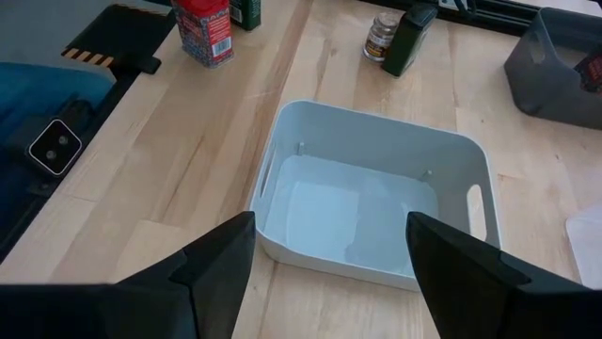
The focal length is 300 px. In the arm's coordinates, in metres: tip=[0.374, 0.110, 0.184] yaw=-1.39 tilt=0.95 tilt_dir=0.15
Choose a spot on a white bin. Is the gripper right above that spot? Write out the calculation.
White bin: pixel (376, 192)
Going straight down, the gripper lands at: (303, 311)
Offset right in the image ≈ 0.080 m
Offset up in the image ≈ 0.122 m
Image right, in the arm's axes = (cos(yaw), sin(yaw)) = (cos(-1.39), sin(-1.39)) = (0.180, -0.984)
Image up, in the arm's axes = (-sin(yaw), cos(yaw)) = (0.984, 0.180)
Move = offset right × image right + offset up × image up = 0.080 × (0.180, -0.984) + 0.122 × (0.984, 0.180) = (0.134, -0.057) m
New position = tip + move = (0.374, 0.110) + (0.134, -0.057) = (0.508, 0.053) m
Length of the move = √(0.134² + (-0.057)²) = 0.146 m
Lined up (within 0.02 m)? 0.146 ≥ 0.02, so no
